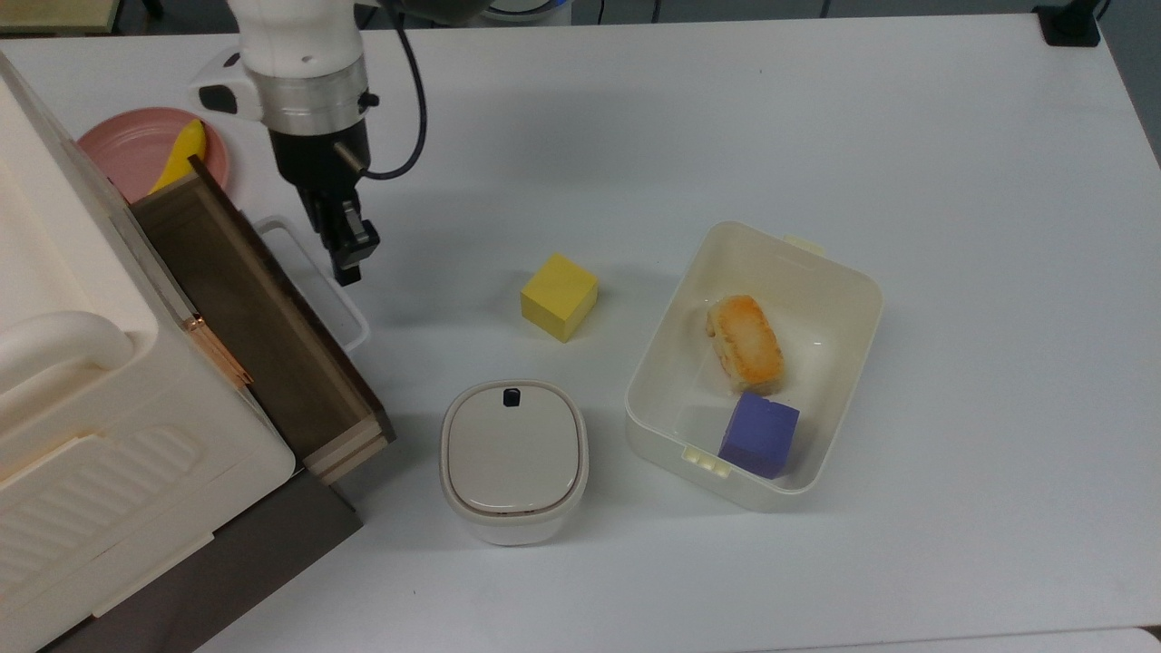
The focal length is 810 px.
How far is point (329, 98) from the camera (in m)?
0.584
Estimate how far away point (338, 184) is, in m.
0.644
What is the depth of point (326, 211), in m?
0.676
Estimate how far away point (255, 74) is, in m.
0.571
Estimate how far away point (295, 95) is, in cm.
57.5
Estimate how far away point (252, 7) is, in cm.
53.0
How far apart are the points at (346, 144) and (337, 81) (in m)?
0.059
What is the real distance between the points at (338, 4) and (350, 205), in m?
0.168
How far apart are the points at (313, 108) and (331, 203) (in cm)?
9.5
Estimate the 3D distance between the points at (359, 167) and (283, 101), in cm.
8.7
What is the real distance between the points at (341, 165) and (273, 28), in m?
0.120
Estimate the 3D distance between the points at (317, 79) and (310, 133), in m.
0.045
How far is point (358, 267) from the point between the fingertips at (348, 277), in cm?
1.9
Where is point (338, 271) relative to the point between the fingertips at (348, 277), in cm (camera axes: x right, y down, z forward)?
-0.3, -0.4, -2.2
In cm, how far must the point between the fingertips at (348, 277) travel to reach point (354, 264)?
3.1
